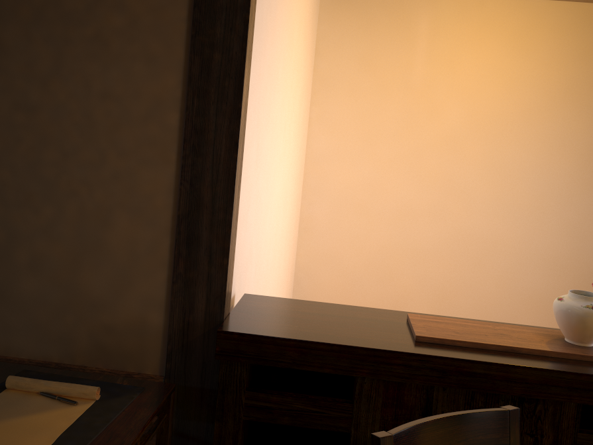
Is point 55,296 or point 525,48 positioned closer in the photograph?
point 55,296

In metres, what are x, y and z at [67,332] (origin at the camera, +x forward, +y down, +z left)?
(2.01, 0.37, 0.77)

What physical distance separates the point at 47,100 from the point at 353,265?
12.7 ft

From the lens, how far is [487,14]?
5.11 m

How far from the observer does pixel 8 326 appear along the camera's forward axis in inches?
79.9

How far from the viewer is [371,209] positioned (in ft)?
17.7

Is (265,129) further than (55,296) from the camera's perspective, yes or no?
Yes

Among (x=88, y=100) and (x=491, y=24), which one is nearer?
(x=88, y=100)

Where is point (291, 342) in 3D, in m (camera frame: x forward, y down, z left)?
(1.83, 0.37, 0.01)

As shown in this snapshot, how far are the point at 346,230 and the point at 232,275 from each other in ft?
11.5

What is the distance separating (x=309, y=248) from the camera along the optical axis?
216 inches

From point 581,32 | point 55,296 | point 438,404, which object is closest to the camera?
point 438,404

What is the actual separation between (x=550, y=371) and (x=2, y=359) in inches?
70.0

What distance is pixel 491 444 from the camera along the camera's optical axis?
4.81ft

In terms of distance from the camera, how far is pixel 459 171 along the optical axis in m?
5.29

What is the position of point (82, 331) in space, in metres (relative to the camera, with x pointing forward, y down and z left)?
(2.01, 0.37, 0.72)

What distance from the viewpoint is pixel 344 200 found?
5.41 metres

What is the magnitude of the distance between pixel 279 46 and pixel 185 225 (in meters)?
1.32

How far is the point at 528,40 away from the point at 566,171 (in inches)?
47.9

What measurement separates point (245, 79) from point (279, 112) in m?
1.28

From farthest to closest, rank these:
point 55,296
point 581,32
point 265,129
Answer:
point 581,32 → point 265,129 → point 55,296

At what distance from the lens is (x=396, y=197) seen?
5367 mm

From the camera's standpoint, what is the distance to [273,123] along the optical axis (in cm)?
292
